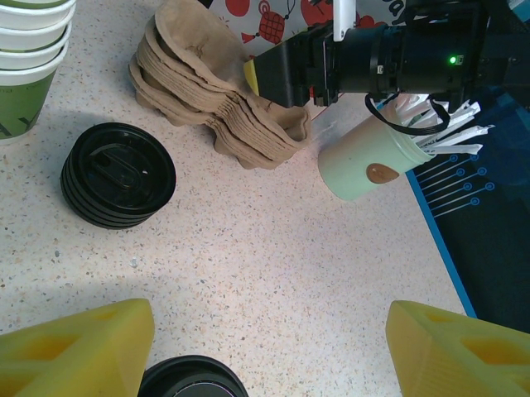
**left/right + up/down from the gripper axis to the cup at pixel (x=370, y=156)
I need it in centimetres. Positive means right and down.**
[15.0, 9.2]

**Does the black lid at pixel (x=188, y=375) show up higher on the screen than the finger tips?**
no

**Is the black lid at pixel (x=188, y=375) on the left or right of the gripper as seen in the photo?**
left

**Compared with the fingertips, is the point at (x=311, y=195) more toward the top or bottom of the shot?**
top

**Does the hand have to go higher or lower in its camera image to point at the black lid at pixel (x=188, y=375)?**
down

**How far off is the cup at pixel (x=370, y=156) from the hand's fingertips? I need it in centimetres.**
43.2

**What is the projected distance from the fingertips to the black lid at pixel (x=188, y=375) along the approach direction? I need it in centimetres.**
4.6

